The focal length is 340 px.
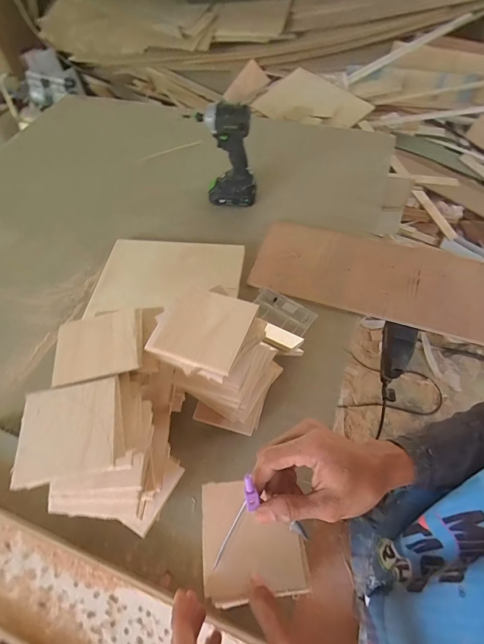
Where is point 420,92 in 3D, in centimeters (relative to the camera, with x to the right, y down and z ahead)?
(78.9, -101.5, 151.2)

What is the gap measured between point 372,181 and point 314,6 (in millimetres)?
1530

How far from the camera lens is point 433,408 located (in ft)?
4.43

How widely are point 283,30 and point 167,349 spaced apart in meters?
2.39

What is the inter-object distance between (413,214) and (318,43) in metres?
1.34

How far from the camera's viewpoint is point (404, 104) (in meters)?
1.59

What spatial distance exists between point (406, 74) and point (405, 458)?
2.09m

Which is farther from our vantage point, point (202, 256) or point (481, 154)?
point (481, 154)

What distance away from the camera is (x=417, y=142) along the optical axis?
1609 millimetres

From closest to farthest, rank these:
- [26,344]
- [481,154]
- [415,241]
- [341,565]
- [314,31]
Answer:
[341,565]
[26,344]
[415,241]
[481,154]
[314,31]

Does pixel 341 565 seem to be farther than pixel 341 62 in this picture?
No

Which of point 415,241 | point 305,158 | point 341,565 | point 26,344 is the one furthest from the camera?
point 415,241

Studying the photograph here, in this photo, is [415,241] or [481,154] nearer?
[415,241]

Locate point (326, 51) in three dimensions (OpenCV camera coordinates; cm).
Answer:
(50.1, -159.9, 202.4)

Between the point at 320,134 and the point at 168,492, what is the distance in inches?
38.89

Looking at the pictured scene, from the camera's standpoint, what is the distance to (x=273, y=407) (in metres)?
0.59

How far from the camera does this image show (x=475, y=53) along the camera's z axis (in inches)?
71.17

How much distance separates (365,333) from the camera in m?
1.52

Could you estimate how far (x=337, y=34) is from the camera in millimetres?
1974

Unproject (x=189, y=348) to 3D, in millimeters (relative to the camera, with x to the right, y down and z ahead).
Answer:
(-60, 31, 397)

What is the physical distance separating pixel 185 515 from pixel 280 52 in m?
2.56

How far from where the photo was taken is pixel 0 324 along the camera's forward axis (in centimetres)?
73.1

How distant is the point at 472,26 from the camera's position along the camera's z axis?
161.6cm
